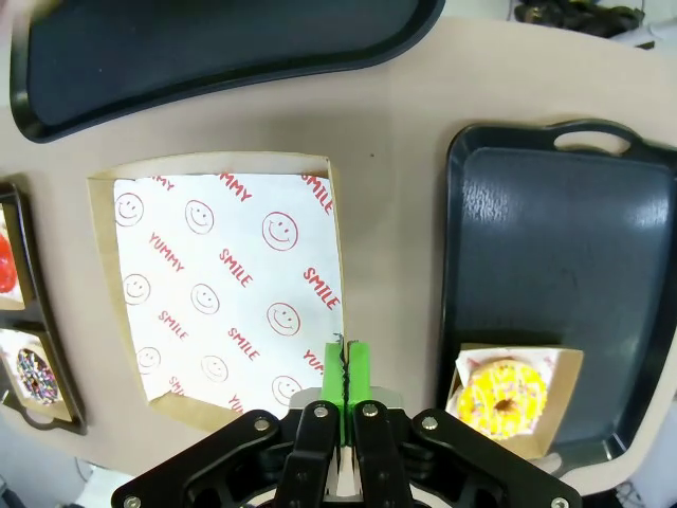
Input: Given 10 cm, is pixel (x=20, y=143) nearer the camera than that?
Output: nope
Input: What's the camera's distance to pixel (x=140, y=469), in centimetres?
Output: 49.3
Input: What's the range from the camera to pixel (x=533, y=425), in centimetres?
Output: 36.2
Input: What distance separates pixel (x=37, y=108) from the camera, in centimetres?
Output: 33.6
